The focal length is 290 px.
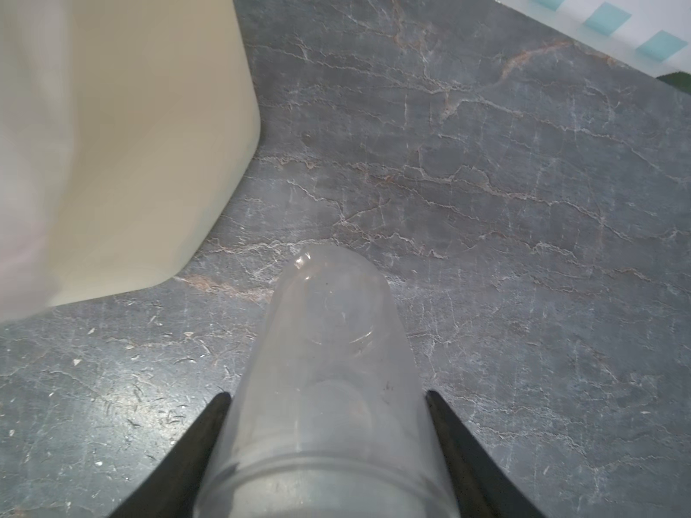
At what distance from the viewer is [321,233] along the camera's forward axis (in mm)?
248

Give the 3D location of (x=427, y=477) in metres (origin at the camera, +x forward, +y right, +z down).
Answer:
(0.066, 0.018, 0.044)

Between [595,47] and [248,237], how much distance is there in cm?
37.1

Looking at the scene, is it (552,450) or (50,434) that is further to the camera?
(552,450)

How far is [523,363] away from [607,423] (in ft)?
0.288

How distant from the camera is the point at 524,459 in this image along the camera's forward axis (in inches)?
10.17

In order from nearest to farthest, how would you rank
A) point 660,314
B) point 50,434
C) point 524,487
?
1. point 50,434
2. point 524,487
3. point 660,314

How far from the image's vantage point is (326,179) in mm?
251

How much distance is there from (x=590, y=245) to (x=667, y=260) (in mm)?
75

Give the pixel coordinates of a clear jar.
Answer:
(333, 314)

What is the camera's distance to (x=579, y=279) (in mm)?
272

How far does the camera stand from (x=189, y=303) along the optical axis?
0.233 m

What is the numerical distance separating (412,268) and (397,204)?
0.176ft

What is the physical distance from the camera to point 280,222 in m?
0.244

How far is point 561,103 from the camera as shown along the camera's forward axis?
280 mm

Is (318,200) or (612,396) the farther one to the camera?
(612,396)

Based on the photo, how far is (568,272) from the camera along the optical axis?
271mm

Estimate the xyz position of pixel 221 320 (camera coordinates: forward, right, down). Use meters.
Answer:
(0.235, -0.104, 0.047)
